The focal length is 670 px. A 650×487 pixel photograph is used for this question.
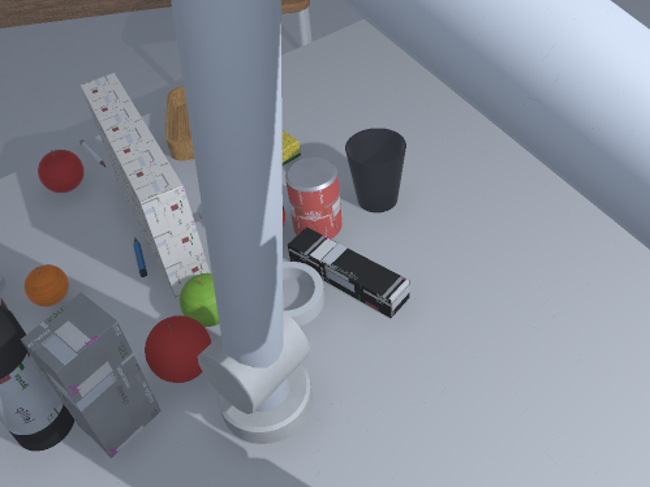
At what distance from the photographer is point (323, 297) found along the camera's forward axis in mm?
906

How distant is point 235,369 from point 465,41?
0.490 metres

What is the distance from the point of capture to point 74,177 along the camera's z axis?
1096mm

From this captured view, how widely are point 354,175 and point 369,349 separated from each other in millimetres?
267

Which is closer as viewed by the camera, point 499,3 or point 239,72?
point 499,3

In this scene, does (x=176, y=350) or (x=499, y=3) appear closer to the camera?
(x=499, y=3)

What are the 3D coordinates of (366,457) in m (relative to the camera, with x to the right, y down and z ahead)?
(0.045, 0.239, 0.757)

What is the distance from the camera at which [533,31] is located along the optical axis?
0.858 feet

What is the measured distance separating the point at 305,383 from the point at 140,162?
0.354 meters

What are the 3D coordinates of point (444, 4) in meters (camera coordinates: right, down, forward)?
(0.048, -0.096, 0.268)

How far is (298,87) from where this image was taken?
1288 mm

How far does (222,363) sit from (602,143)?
1.644ft

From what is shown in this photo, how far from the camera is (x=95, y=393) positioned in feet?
2.312

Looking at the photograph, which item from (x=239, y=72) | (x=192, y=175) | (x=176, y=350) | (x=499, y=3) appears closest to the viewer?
(x=499, y=3)

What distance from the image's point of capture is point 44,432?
769 millimetres

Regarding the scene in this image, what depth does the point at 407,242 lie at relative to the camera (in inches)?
38.56

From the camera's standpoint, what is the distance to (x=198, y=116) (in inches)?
17.02

